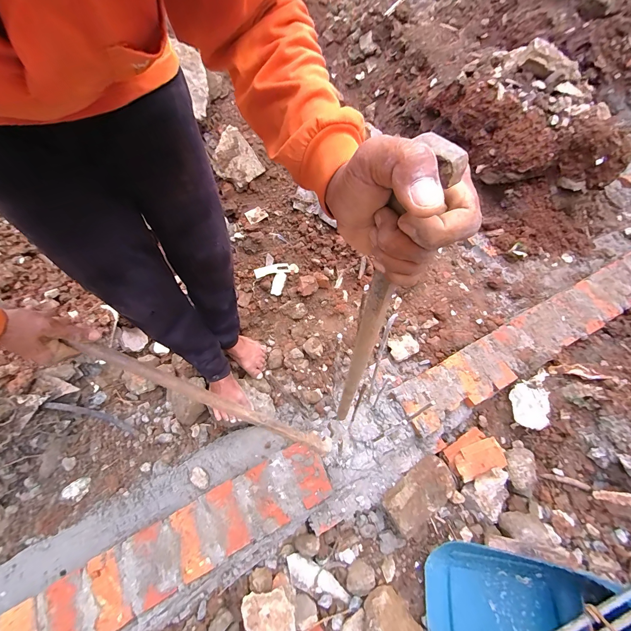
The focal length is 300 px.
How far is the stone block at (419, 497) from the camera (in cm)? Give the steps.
Opposite edges: (391, 522), (448, 468)
Physical span: about 21.5 cm
Span in pixels = sqrt((448 - 391)^2 + (522 - 468)^2) = 79 px
Distance from the camera = focal length * physical span / span in pixels = 300 * 21.5 / 79 = 81.6 cm
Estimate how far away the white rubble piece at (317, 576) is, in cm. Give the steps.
Opposite edges: (287, 566), (350, 597)
Physical span: about 17.8 cm
Span in pixels = sqrt((350 - 287)^2 + (597 - 566)^2) = 70 px
Distance from the camera = focal length * physical span / span in pixels = 300 * 17.8 / 70 = 76.3 cm
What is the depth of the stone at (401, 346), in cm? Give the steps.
Opposite edges: (389, 352), (418, 343)
Physical span: about 10.7 cm
Span in pixels = sqrt((418 - 389)^2 + (352 - 343)^2) = 30 px
Distance from the camera = focal length * physical span / span in pixels = 300 * 10.7 / 30 = 107.0 cm
